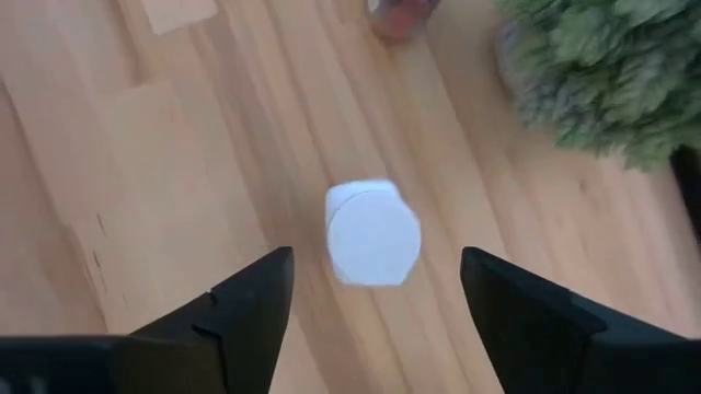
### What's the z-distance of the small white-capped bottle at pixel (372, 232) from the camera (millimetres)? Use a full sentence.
From the viewpoint of this photo, the small white-capped bottle at pixel (372, 232) is 146 millimeters away.

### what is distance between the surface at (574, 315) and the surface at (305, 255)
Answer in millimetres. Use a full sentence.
A straight line from the surface at (574, 315) to the surface at (305, 255) would be 178 millimeters long.

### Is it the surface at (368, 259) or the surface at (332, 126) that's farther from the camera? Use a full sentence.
Comparing the surface at (332, 126) and the surface at (368, 259), the more distant object is the surface at (332, 126).

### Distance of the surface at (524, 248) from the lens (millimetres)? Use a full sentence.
The camera is separated from the surface at (524, 248) by 240 millimeters.

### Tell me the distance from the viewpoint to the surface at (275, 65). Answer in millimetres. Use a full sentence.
The range from the camera to the surface at (275, 65) is 224 millimeters.

